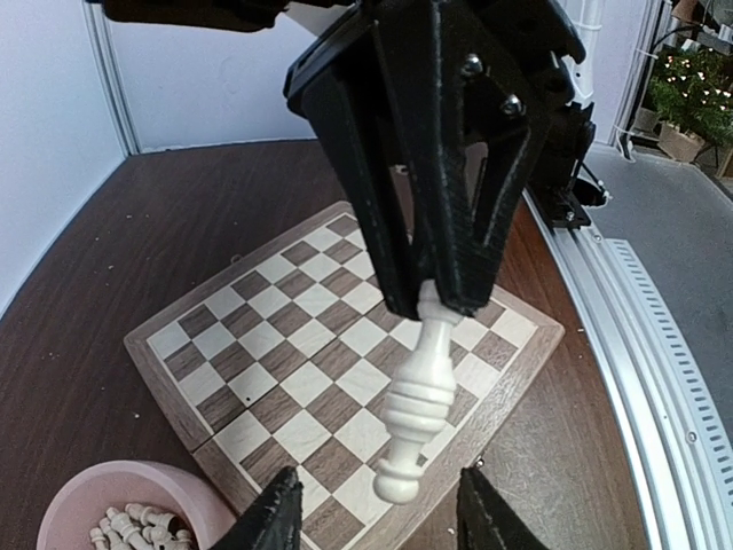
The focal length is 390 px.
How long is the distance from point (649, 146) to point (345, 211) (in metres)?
0.756

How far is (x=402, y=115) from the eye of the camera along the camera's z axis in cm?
9.0

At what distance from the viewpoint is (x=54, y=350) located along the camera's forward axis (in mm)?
314

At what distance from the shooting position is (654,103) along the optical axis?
0.641m

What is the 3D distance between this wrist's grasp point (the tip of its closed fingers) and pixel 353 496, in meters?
0.151

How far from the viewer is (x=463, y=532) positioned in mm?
83

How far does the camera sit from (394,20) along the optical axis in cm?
8.7

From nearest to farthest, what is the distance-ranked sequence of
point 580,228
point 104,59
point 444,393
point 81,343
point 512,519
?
point 512,519, point 444,393, point 81,343, point 580,228, point 104,59

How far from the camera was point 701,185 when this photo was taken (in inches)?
23.24

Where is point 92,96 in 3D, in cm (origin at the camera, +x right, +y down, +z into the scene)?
(-52.7, -35.0, 52.1)

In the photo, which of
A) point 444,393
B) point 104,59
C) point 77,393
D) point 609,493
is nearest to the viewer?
point 444,393

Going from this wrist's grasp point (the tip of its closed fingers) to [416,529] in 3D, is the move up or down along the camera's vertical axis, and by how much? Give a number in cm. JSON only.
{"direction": "down", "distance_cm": 9.8}

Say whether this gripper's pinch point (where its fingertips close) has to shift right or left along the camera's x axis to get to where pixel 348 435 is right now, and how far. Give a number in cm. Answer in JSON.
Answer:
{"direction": "left", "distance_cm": 2.0}

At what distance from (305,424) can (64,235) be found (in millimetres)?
504

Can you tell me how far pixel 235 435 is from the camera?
246 mm

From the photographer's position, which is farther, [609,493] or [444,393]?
[609,493]

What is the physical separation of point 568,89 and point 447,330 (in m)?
0.093

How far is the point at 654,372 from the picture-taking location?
0.301 m

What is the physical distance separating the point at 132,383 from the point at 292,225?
256 mm

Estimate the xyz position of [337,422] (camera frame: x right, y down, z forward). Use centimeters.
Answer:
(-2.8, 9.5, 25.7)

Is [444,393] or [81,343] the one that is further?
[81,343]

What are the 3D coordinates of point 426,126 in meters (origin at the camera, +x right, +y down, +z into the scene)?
(0.012, -0.038, 0.086)

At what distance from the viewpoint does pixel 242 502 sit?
0.212 m

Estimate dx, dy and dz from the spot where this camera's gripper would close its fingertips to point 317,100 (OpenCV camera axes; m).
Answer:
(-0.020, -0.112, 0.019)

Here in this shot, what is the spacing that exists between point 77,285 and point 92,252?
2.53 inches

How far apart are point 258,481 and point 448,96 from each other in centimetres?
24.2
